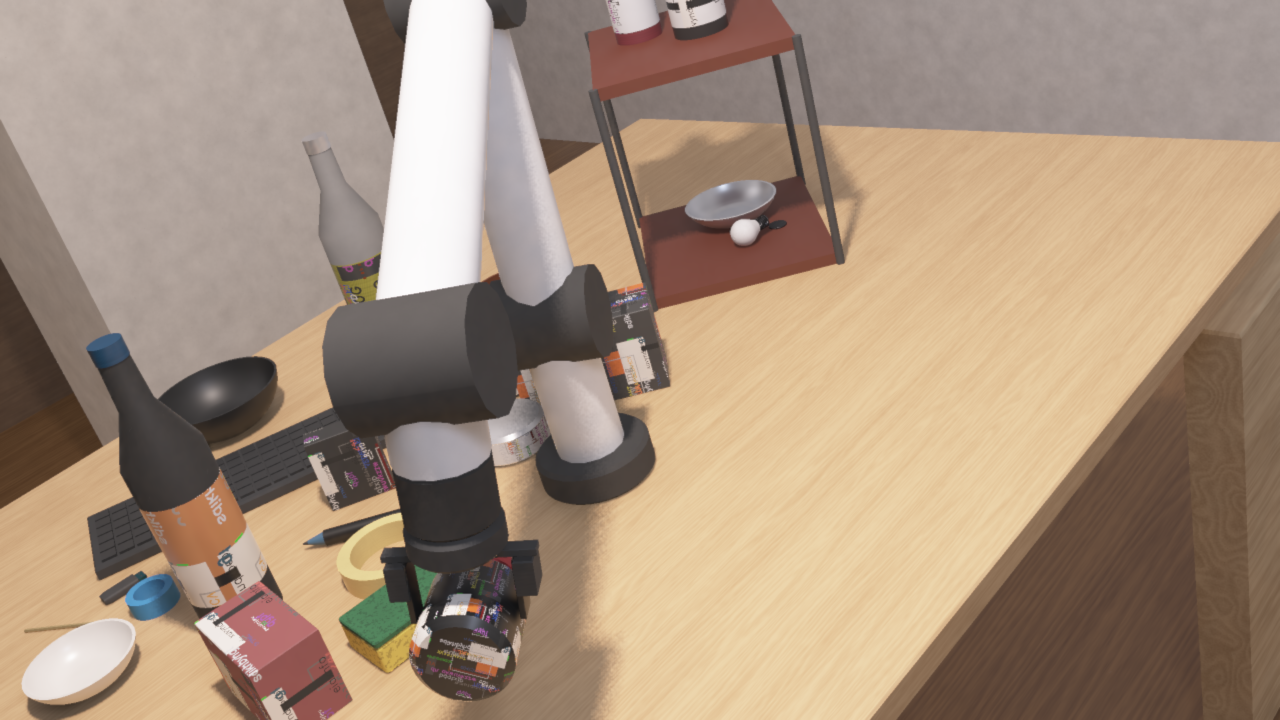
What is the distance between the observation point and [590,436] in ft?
3.93

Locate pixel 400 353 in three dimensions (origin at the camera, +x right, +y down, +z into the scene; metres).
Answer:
(-0.147, -0.004, 0.769)

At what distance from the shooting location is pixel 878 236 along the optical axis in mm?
1561

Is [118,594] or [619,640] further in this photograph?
[118,594]

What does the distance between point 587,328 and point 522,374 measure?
245mm

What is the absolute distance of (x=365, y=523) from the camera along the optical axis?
1254mm

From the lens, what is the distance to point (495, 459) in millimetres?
1303

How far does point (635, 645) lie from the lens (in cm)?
101.7

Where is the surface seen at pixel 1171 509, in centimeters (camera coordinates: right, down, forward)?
(100.0, 28.1, 236.6)

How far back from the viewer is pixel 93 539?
4.489ft

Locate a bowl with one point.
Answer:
(224, 395)

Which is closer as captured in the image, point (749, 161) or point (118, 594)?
point (118, 594)

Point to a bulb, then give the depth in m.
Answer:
[748, 230], 1.579 m

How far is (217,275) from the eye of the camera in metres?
2.76

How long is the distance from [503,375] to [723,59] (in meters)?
0.70

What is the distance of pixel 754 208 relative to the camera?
5.538ft

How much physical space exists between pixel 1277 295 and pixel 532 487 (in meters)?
1.00

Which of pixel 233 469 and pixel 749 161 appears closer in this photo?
pixel 233 469

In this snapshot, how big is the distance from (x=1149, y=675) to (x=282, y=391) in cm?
143.3
